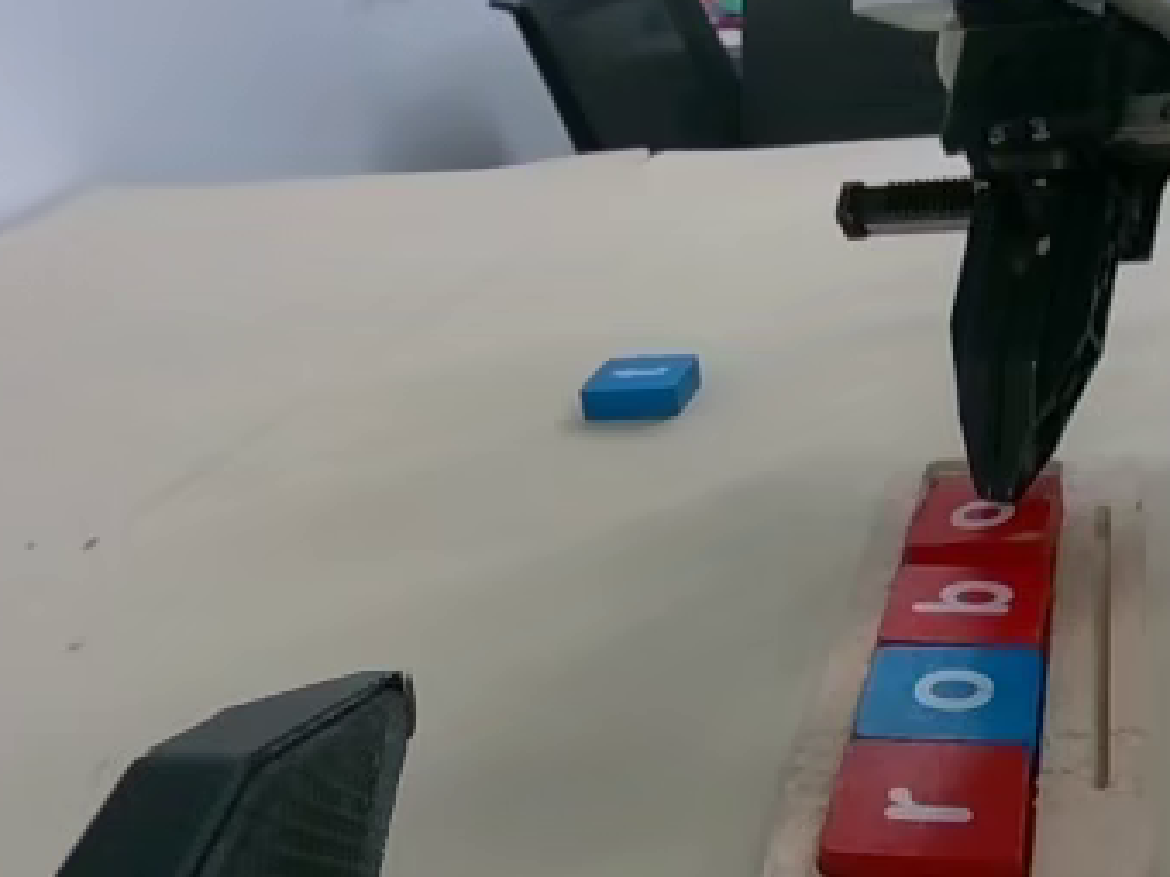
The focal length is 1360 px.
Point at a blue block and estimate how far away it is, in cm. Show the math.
Position in the image: (641, 383)
Opposite edges: (583, 386), (696, 386)
Size in the image = 696 − 583 = 113 px
Physical size ≈ 3.6 cm
Distance from the camera = focal length × physical size / size in the image = 1360 × 3.6 / 113 = 43.3 cm
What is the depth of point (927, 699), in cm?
25.8
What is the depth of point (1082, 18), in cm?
26.0
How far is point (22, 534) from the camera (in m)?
0.420
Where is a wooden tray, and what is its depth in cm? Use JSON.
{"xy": [1099, 851], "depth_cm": 22.4}
